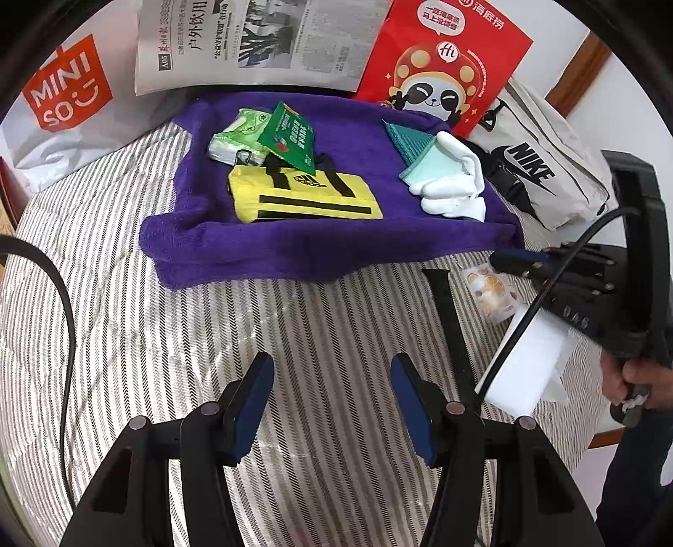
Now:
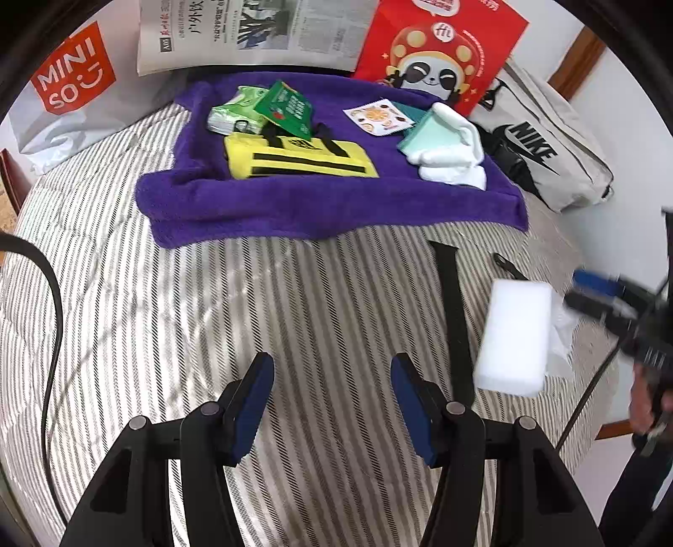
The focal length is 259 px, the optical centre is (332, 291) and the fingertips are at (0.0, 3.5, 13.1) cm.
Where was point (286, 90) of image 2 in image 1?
[288, 114]
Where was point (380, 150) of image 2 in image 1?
[381, 179]
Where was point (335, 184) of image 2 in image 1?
[342, 229]
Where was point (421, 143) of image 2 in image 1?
[423, 173]
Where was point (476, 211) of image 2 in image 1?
[475, 242]
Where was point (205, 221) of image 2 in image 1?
[210, 264]
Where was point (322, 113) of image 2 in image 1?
[324, 138]
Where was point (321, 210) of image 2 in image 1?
[327, 253]
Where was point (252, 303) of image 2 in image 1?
[261, 347]
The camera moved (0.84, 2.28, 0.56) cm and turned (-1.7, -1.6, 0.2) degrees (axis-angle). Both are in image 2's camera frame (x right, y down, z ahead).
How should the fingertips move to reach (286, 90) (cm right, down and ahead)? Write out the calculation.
In image 1: (288, 114)
Lens distortion: too large to triangulate
Estimated depth: about 21.0 cm
Right of the camera: about -4.9 cm
Down from the camera: about -21.3 cm
From the fingertips = (right, down, depth) - fingertips = (-4.9, -21.3, 21.0) - (0.0, 3.5, 13.1) = (-4.9, -24.8, 7.9) cm
Would closing now pinch that exact spot? no
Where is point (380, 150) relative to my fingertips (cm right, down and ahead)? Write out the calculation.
In image 1: (381, 179)
Lens distortion: too large to triangulate
Estimated depth: about 23.5 cm
Right of the camera: about 4.9 cm
Down from the camera: about -14.6 cm
From the fingertips = (right, down, depth) - fingertips = (4.9, -14.6, 23.5) - (0.0, 3.5, 13.1) = (4.9, -18.1, 10.4) cm
Would closing now pinch that exact spot? no
